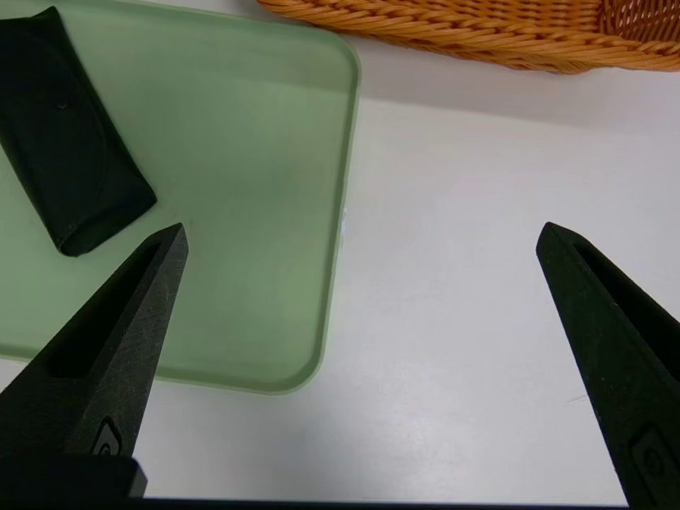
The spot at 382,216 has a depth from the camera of 35.1 cm.
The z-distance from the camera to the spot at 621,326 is 8.4 cm.
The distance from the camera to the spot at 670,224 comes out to 36.9 cm.
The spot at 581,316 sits 10.0 cm from the camera.
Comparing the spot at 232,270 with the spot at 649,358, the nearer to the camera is the spot at 649,358.
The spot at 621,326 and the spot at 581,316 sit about 1.6 cm from each other.
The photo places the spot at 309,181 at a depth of 34.8 cm.
